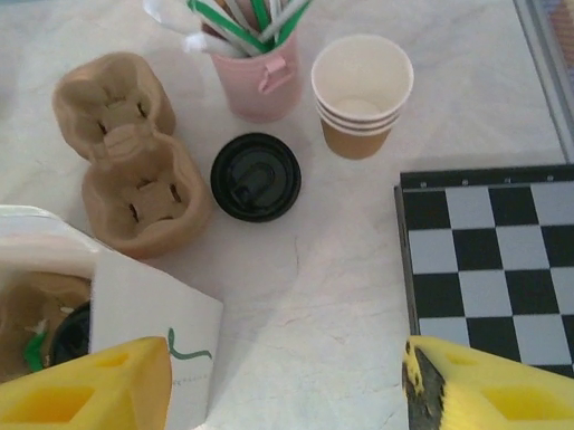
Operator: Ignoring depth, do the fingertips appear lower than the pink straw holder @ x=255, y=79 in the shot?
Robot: Yes.
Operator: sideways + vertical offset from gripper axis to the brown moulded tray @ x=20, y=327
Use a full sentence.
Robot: The in-plane displacement from the gripper axis to the brown moulded tray @ x=20, y=327 amounts to 0.253 meters to the left and 0.231 meters down.
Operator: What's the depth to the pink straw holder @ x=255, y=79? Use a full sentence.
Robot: Measured from the camera, the pink straw holder is 0.430 meters away.
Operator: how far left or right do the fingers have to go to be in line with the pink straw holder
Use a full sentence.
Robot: Centering the tool tip on the pink straw holder calls for a sideways translation of 0.026 meters to the left.
